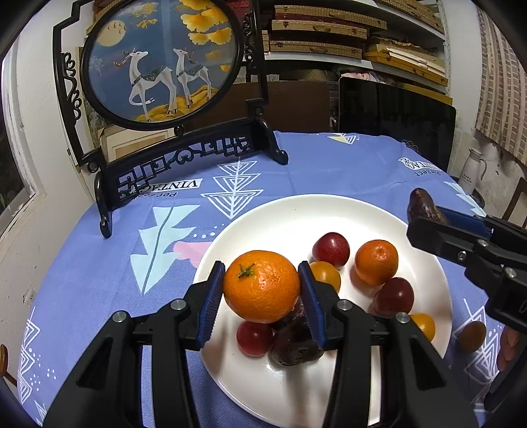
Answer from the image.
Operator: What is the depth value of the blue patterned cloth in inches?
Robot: 8.8
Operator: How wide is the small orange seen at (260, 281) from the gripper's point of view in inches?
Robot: 1.6
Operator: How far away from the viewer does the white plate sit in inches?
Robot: 9.5
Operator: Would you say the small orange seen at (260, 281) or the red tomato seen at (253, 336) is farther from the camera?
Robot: red tomato
